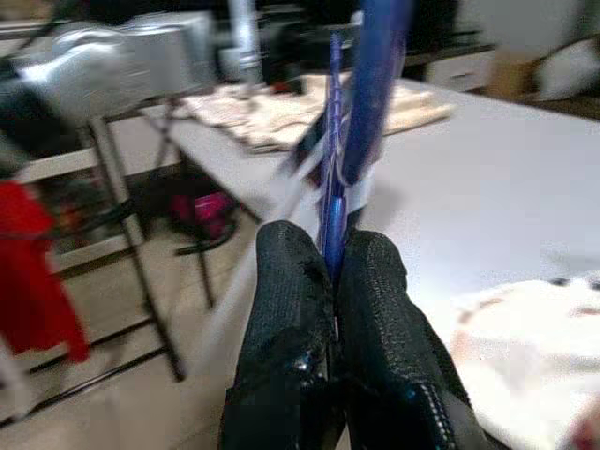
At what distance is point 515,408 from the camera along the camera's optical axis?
0.244 meters

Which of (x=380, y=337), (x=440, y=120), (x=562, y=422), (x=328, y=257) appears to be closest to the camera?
(x=380, y=337)

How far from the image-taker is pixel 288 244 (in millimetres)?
84

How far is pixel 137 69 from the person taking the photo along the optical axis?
0.262 m

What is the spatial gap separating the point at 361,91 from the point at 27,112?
0.859 feet

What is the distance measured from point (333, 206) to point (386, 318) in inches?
1.34

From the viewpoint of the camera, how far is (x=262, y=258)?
0.083 m

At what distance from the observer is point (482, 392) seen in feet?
0.834

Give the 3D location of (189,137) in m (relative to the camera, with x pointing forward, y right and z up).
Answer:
(0.700, -0.199, 0.152)

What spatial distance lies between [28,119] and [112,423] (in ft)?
3.118

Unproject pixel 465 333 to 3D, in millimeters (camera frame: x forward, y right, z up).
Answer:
(284, 126, -85)

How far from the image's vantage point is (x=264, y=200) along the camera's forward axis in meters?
0.501

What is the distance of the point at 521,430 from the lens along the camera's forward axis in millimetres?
235

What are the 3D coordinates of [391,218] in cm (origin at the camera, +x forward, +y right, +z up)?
(46.0, 11.3, 0.1)

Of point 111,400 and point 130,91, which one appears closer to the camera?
point 130,91

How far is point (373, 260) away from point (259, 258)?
25mm

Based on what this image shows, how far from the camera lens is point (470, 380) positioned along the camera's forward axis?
0.261 meters

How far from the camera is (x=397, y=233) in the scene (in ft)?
1.423

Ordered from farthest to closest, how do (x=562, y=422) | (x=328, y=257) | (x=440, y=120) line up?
(x=440, y=120) → (x=562, y=422) → (x=328, y=257)

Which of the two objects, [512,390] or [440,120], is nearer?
[512,390]

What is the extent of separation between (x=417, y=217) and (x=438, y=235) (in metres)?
0.040

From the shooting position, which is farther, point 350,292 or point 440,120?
point 440,120

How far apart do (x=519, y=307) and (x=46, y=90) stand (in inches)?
14.77
